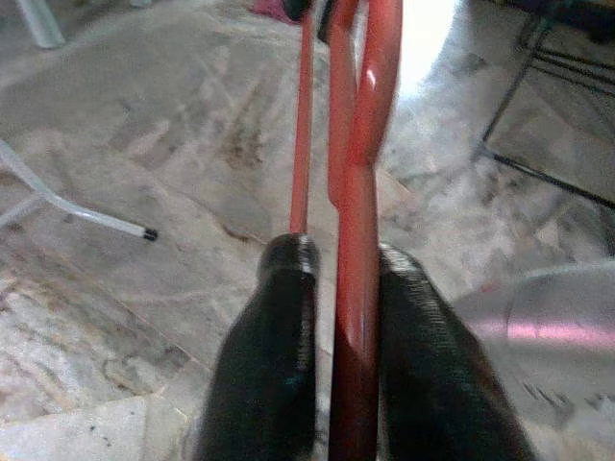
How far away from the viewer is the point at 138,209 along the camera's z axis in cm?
95.4

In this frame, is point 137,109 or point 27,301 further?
point 137,109

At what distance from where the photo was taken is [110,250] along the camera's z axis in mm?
887

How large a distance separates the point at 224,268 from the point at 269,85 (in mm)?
717

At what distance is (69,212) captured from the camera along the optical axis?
2.753ft

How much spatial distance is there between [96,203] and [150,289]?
11.17 inches

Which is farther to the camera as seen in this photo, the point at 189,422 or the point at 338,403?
the point at 189,422

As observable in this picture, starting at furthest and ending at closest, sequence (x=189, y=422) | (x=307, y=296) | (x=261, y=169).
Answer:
(x=261, y=169) → (x=189, y=422) → (x=307, y=296)

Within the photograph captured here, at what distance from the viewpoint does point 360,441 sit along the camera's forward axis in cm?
6.3

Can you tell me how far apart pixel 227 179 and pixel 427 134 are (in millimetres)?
661

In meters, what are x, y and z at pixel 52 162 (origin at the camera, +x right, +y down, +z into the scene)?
(-0.669, -0.179, 1.010)

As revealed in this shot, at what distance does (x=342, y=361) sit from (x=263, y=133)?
115.2 cm

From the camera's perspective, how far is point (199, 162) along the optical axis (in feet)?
3.499

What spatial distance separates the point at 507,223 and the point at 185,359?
2.909 ft

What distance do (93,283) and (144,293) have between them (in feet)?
0.367

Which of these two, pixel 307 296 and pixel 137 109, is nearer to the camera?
pixel 307 296

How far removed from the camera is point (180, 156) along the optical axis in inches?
42.26

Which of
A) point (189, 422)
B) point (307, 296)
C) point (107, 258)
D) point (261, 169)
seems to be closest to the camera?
point (307, 296)

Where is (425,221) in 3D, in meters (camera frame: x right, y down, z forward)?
(0.305, -0.027, 1.039)

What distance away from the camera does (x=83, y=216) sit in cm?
84.8

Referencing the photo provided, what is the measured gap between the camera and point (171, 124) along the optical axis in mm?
1146

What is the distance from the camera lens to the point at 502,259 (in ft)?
3.250

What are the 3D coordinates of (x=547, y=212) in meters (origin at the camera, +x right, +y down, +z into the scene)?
(0.679, -0.054, 1.114)
